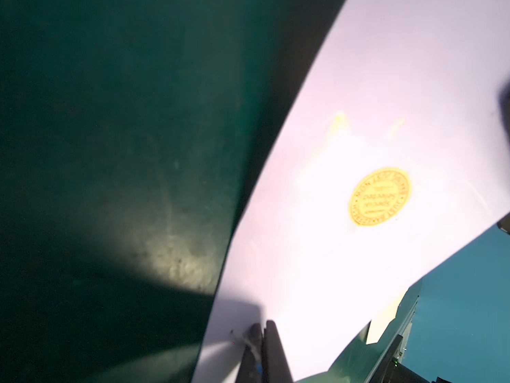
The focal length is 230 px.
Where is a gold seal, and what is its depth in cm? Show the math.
Pixel: (380, 195)
Edges: (350, 215), (408, 177)
Apparent size = √((408 − 350)² + (215 − 177)²) = 69 px
Physical size ≈ 3.1 cm
Depth = focal length × physical size / apparent size = 230 × 3.1 / 69 = 10.3 cm
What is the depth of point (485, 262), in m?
0.533
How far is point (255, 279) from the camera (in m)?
0.088
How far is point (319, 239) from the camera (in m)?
0.103
